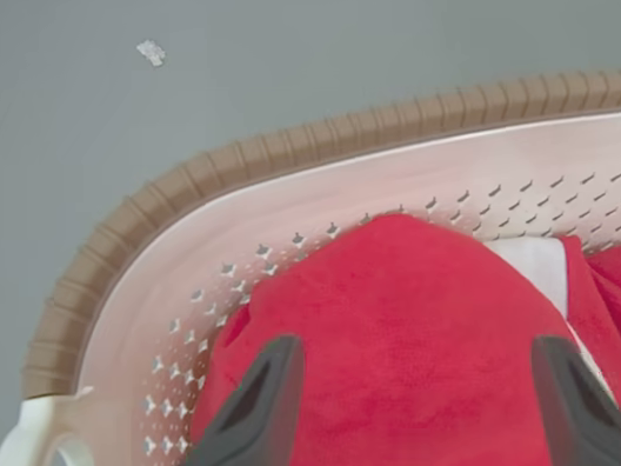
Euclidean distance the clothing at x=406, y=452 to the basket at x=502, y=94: 0.107 m
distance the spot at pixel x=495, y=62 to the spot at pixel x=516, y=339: 0.212 m
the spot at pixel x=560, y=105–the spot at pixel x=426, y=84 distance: 0.173 m
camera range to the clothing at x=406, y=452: 0.164 m
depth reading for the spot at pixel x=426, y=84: 0.330 m
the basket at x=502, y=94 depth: 0.160 m
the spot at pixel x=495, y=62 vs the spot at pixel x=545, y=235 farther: the spot at pixel x=495, y=62
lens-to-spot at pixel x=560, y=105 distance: 0.164 m
